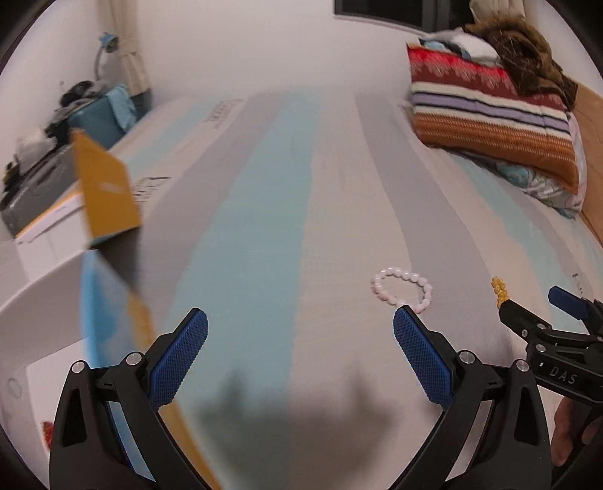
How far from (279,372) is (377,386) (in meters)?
0.098

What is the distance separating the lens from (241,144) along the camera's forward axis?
56.6cm

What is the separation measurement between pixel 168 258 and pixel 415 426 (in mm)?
369

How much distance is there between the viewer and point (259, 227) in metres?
0.340

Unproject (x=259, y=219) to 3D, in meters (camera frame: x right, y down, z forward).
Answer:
(-0.063, -0.045, 0.354)

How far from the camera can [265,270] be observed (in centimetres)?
28.4

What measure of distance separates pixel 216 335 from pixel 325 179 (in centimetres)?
34.4

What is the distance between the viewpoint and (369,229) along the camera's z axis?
1.114 feet

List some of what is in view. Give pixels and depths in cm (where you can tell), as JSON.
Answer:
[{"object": "folded striped blanket", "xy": [490, 113]}, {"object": "yellow lid", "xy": [107, 187], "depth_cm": 21.2}, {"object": "pale pink bead bracelet", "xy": [402, 289]}, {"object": "bed", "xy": [264, 211], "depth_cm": 36.8}, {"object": "wooden headboard", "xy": [592, 124]}, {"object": "teal box", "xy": [98, 117]}]

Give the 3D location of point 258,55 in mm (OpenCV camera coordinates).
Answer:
(-188, -870, 770)

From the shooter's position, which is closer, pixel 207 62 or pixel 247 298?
pixel 247 298

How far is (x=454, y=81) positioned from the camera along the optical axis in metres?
0.474

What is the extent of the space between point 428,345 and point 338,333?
163 millimetres

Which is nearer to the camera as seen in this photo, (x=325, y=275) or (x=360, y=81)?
(x=325, y=275)

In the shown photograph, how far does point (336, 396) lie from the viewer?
0.184m

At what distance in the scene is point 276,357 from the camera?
0.211 metres

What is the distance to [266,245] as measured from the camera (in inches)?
12.39

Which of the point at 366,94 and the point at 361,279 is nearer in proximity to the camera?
the point at 361,279
